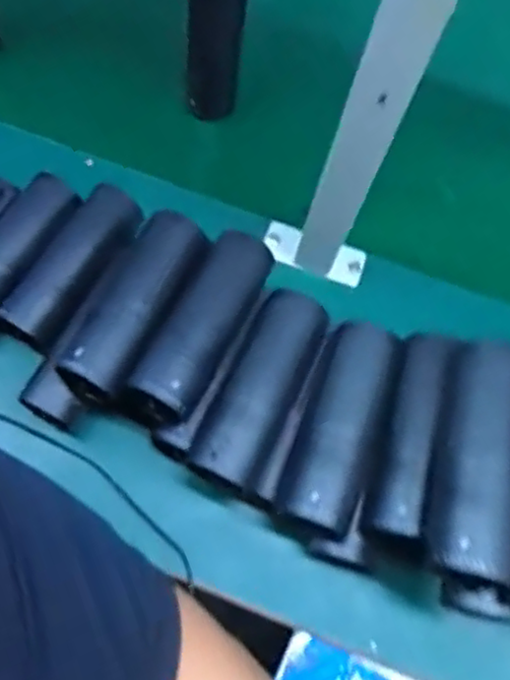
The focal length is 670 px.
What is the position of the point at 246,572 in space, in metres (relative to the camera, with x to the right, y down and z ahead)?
(-0.008, 0.192, 0.557)

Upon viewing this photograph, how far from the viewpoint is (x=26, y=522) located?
0.294 m

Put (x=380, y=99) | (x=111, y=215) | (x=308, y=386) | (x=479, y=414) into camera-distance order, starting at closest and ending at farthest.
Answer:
(x=380, y=99) → (x=479, y=414) → (x=308, y=386) → (x=111, y=215)

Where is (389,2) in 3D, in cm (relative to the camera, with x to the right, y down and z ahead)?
(7.3, -18.5, 37.0)

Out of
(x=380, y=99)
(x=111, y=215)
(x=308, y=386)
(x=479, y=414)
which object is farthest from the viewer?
(x=111, y=215)

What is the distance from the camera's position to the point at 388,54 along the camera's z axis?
402 mm

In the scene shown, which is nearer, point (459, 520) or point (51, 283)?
point (459, 520)

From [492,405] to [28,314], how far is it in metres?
0.378

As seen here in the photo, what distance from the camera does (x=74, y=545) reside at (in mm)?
301

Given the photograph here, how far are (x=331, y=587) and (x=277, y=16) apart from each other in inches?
34.10

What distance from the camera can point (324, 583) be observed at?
22.04 inches

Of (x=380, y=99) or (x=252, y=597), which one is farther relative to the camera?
(x=252, y=597)

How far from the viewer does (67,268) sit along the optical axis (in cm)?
58.6

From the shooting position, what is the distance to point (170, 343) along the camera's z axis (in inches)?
20.05

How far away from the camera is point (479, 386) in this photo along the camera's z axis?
0.491 meters

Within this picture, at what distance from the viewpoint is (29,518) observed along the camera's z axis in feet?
0.967

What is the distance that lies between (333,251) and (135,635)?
40.7 cm

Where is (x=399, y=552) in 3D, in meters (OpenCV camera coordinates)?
(0.117, 0.174, 0.562)

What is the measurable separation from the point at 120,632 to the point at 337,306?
1.372 ft

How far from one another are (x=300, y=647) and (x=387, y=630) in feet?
0.234

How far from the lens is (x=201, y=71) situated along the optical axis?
671 millimetres

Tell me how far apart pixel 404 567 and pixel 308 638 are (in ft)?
0.317

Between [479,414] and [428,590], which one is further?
[428,590]
